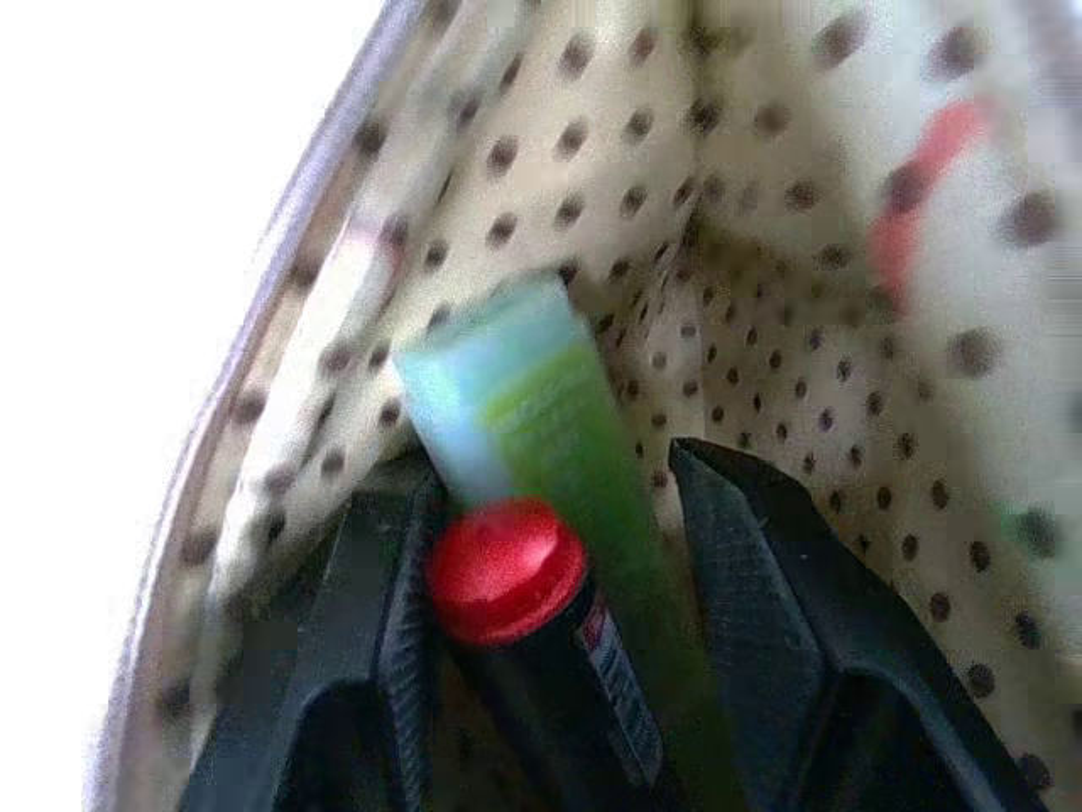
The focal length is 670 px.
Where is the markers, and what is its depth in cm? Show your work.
Pixel: (541, 525)
Endpoints: (486, 701), (621, 642)
Size in pixels = √((621 - 486)² + (701 - 642)²) = 147 px
Real size ≈ 1.8 cm
Distance from the camera = focal length · real size / size in pixels = 670 · 1.8 / 147 = 8.2 cm
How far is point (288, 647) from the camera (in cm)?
6.2
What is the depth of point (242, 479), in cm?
7.4
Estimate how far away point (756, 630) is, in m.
0.07
